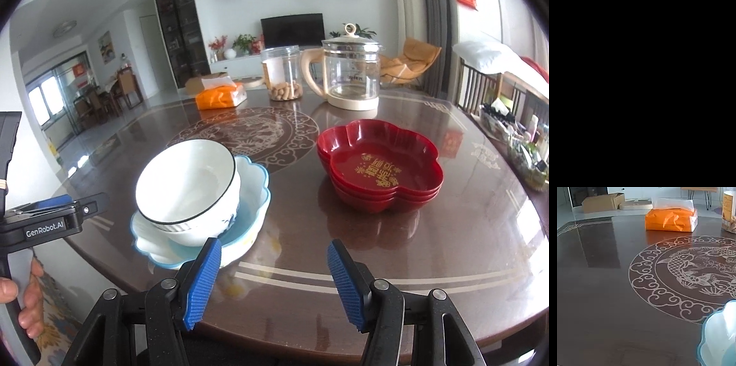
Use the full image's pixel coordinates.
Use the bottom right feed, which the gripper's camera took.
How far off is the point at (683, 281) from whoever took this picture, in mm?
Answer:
Around 361 mm.
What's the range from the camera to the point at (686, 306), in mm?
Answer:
About 305 mm.
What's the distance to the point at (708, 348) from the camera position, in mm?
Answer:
Its depth is about 188 mm.
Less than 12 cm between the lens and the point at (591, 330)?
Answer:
no
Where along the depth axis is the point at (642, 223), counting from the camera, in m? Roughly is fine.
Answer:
0.65 m from the camera.
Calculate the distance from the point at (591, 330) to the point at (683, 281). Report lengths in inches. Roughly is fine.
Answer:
I'd say 7 in.
